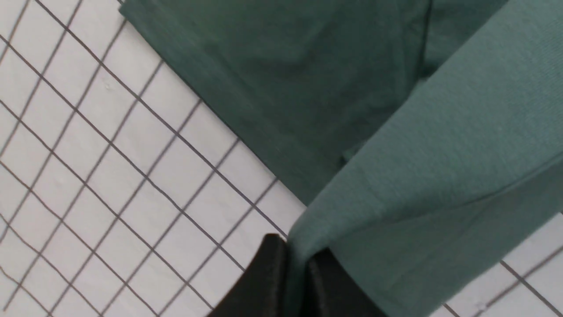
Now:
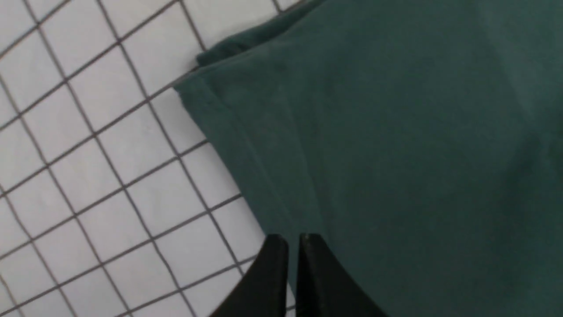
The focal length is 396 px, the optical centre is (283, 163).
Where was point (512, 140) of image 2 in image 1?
out of view
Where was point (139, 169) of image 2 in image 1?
[118, 128]
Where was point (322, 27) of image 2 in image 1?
out of view
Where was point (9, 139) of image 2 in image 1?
[22, 147]
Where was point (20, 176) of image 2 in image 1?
[37, 174]
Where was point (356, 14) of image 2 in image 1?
out of view
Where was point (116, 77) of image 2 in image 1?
[81, 63]
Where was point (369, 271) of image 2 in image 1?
[307, 134]
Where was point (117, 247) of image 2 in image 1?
[122, 200]
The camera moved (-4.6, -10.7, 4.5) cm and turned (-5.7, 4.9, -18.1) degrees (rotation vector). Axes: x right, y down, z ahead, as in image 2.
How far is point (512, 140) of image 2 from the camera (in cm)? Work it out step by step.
Same point in image 1: out of view, so can't triangulate
Depth ≈ 19.3 cm
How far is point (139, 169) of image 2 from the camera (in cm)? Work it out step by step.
Same point in image 1: (118, 128)
Lens distortion: small
Without the rotation = (118, 128) rotated by (5.7, -4.9, 18.1) degrees = (100, 28)
Parallax in y = 28 − 169 = -141 px
Pixels from centre = 28 − 163 = -135 px
Depth = (focal length × move down − pixels from centre × move ahead) ÷ parallax = (396 × (-10.7) − (-135) × 4.5) ÷ (-141) = (-4237.2 − (-607.5)) ÷ (-141) = -3629.7 ÷ (-141) = 25.7 cm
